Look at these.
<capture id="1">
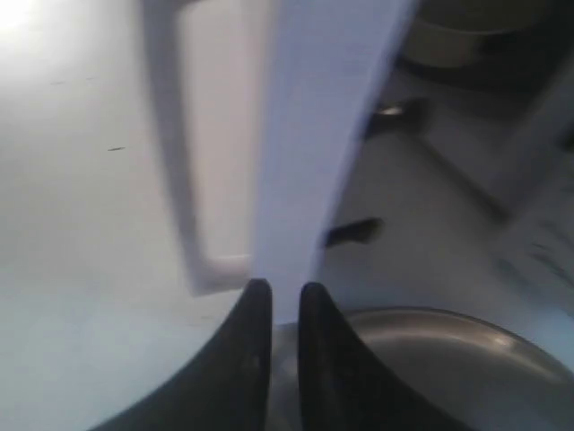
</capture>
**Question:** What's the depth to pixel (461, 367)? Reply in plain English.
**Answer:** Pixel (461, 367) appears at a camera distance of 27.4 cm.

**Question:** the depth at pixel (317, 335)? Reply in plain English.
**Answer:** From the viewpoint of this photo, pixel (317, 335) is 8.8 cm away.

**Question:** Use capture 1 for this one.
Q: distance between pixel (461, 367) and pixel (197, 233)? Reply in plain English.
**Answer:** The actual distance between pixel (461, 367) and pixel (197, 233) is close to 20.3 cm.

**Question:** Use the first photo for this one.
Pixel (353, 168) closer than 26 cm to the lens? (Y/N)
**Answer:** N

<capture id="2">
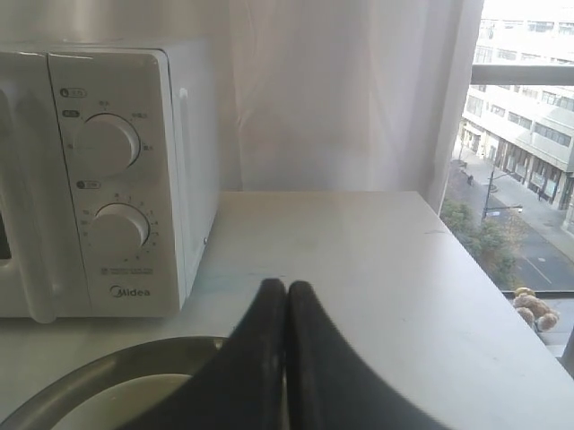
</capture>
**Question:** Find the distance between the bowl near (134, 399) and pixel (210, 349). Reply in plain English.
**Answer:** The estimated distance from pixel (210, 349) to the bowl near (134, 399) is 8.0 cm.

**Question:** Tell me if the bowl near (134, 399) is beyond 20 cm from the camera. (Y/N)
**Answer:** Y

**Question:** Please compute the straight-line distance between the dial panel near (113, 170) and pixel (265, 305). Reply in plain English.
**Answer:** The dial panel near (113, 170) and pixel (265, 305) are 29.7 cm apart.

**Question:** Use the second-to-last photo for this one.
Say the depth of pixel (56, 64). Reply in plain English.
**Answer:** Measured from the camera, pixel (56, 64) is 43.3 cm away.

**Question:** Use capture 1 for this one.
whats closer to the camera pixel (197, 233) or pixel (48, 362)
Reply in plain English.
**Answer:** Between pixel (197, 233) and pixel (48, 362), the one closer to the camera is pixel (48, 362).

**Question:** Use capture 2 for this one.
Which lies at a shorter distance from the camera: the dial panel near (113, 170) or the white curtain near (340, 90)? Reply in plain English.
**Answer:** For the dial panel near (113, 170) versus the white curtain near (340, 90), closer to the camera is the dial panel.

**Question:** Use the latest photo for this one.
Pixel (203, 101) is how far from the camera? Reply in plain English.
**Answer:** Seen from the camera, pixel (203, 101) lies at a depth of 54.4 cm.

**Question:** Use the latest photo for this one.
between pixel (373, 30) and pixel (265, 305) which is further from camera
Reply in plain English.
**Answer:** In terms of distance to the camera, between pixel (373, 30) and pixel (265, 305) the larger belongs to pixel (373, 30).

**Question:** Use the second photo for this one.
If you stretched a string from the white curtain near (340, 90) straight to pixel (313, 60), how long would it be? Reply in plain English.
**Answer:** A string stretched from the white curtain near (340, 90) to pixel (313, 60) would measure 6.9 cm.

